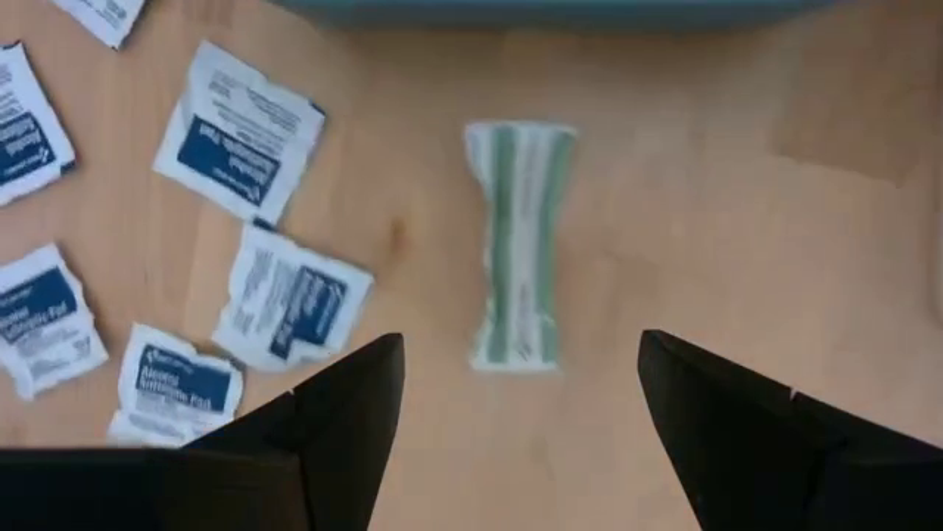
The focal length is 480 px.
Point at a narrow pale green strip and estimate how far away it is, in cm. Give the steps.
Position in the image: (519, 242)
Edge pixels: (520, 121), (520, 372)
Size in pixels = 372 - 121 = 251 px
Actual size ≈ 8.5 cm
Depth = focal length × actual size / size in pixels = 480 × 8.5 / 251 = 16.3 cm
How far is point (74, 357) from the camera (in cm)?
17.9
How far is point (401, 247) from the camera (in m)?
0.17
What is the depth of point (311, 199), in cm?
16.4
